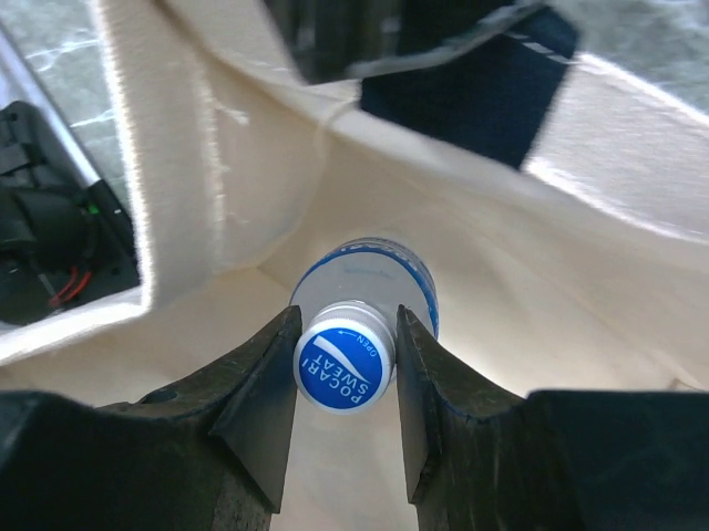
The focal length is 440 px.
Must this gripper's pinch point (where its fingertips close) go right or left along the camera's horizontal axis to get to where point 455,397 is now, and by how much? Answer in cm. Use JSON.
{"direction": "right", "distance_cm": 2.1}

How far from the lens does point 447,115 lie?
9.0cm

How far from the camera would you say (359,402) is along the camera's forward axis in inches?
4.86

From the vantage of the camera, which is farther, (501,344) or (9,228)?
(501,344)

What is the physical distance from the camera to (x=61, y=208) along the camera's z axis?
1.013 ft

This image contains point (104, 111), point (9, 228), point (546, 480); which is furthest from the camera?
point (104, 111)

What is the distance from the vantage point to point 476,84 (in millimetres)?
84

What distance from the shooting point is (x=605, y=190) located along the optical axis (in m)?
0.092

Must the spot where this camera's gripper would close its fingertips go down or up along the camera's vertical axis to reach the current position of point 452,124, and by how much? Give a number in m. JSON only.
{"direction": "up", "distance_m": 0.048}

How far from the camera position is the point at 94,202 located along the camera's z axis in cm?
33.9

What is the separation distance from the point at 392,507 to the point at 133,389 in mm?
230

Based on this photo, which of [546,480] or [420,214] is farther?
[420,214]

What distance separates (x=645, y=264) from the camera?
1.030 ft

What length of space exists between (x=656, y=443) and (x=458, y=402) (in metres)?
0.041

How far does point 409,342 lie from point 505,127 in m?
0.054

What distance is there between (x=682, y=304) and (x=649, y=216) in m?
0.283

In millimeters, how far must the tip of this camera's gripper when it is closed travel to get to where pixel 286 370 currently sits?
37

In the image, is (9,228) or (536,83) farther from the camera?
(9,228)

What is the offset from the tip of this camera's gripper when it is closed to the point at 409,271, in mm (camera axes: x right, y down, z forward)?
(23, -15, 17)

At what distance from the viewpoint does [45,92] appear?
0.339 metres

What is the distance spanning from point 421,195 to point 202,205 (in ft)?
0.778

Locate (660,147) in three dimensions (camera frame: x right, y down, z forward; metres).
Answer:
(0.057, -0.022, 0.082)

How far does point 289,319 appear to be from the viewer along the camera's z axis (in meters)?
0.130

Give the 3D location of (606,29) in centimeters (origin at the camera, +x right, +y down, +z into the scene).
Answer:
(17.2, -16.5, 30.3)

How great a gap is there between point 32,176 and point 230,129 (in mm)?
323

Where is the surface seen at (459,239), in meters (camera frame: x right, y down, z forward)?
(0.071, -0.017, 0.323)

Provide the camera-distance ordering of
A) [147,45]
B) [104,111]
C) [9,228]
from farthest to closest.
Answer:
[104,111], [9,228], [147,45]
